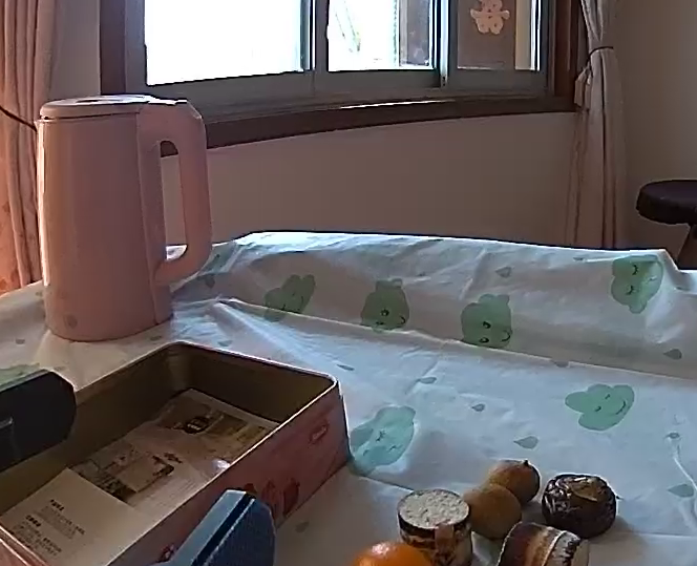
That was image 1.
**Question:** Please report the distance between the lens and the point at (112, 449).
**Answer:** Approximately 1.3 ft.

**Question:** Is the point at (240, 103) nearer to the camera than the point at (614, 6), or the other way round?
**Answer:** That's the point at (240, 103).

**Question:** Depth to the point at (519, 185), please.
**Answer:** Roughly 7.3 ft.

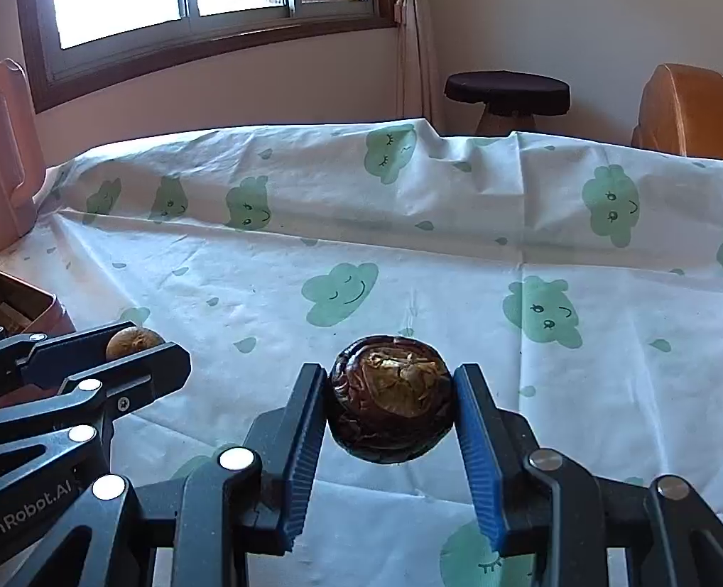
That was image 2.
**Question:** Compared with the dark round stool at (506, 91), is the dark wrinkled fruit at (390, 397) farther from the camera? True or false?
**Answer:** false

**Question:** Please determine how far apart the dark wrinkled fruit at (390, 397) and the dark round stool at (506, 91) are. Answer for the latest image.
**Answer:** That's roughly 6.2 ft.

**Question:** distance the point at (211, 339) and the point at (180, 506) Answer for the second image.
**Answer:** That's roughly 0.6 ft.

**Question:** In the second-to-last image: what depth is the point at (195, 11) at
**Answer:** Approximately 4.7 ft.

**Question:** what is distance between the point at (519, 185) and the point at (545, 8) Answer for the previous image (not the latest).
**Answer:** Straight line: 2.4 ft.

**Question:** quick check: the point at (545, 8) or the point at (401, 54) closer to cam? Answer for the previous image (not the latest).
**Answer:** It looks like the point at (401, 54) is nearer.

